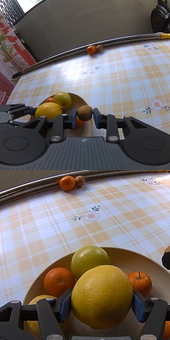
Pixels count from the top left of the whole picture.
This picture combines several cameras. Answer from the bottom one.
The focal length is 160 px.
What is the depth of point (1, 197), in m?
0.30
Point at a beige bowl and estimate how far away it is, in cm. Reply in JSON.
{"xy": [163, 284], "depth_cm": 19.8}
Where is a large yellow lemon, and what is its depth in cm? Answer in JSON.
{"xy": [102, 297], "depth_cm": 10.7}
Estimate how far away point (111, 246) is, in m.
0.25
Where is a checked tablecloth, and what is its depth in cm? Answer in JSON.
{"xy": [19, 238], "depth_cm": 25.2}
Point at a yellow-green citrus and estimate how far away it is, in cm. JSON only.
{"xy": [90, 260], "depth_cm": 17.5}
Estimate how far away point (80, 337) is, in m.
0.06
